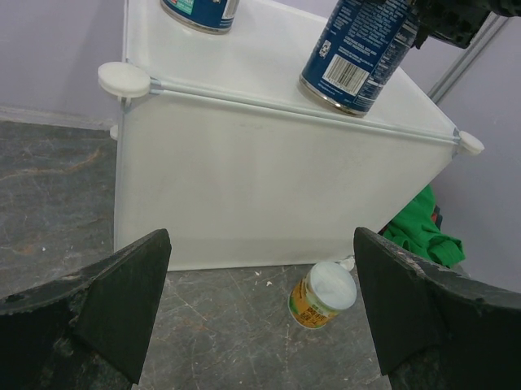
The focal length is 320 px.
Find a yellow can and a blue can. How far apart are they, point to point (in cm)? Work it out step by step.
Yellow can: pixel (326, 292), depth ≈ 44.9 cm
Blue can: pixel (368, 36), depth ≈ 26.7 cm
Offset in the image plane ≈ 27.2 cm
Depth offset = 44.9 - 26.7 = 18.2 cm
Total distance = √(offset in the image plane² + depth offset²) = √(27.2² + 18.2²) = 32.7 cm
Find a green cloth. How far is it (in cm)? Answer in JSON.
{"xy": [411, 229], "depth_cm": 66.0}
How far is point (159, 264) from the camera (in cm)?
13.3
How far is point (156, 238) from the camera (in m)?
0.131
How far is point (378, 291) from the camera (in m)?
0.116
